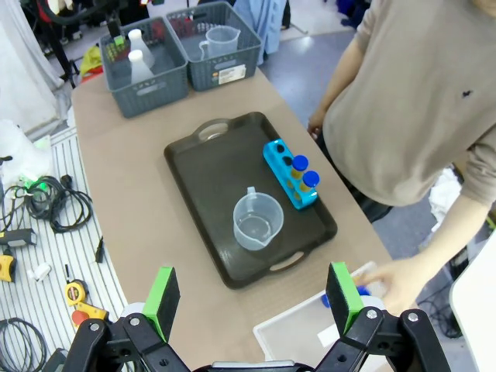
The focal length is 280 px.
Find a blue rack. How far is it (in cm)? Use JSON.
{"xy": [277, 155], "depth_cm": 64.9}
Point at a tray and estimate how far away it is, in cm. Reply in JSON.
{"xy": [214, 163], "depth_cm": 69.5}
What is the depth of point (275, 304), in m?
0.569
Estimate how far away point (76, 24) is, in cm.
207.5
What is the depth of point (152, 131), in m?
0.729
